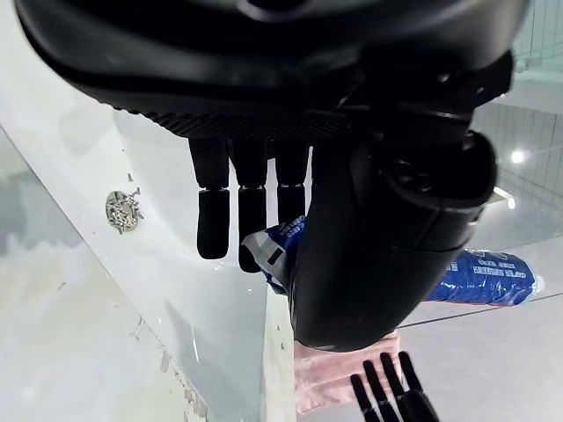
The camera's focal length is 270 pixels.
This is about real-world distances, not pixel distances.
straight-line distance the spot at column 190, row 328 to the spot at column 336, row 128	408mm.
straight-line distance the spot at column 287, row 234 to the spot at column 169, row 307	353mm.
straight-line distance the spot at column 269, row 146 to the spot at column 326, row 263	89mm.
depth to the spot at column 169, row 307	397mm.
distance from camera to the spot at column 326, row 263	62mm.
range to the spot at column 287, row 234	120mm.
lens-to-spot at column 190, row 328 distance	390mm.
estimated depth of the spot at column 156, row 199	427mm.
